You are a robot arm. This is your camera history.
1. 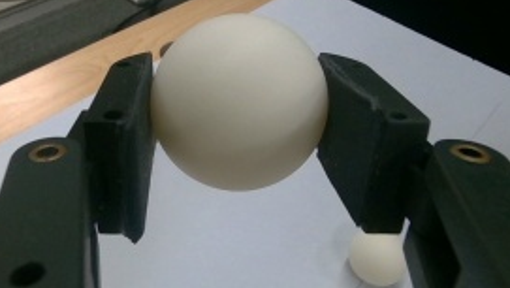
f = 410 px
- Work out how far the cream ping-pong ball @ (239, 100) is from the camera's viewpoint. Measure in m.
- About 0.096m
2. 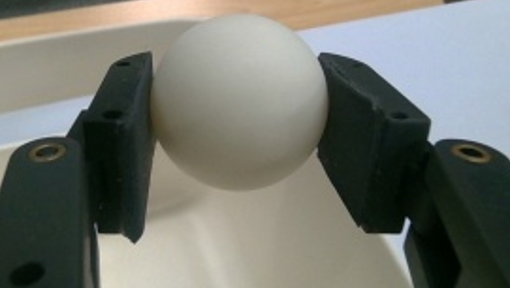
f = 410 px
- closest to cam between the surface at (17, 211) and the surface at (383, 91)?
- The surface at (17, 211)
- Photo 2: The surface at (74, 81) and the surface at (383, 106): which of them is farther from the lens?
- The surface at (74, 81)
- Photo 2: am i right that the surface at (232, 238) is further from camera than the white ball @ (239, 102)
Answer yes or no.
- Yes
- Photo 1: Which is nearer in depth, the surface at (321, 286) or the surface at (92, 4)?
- The surface at (321, 286)
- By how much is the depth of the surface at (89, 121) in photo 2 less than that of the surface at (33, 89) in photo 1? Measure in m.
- 0.357m
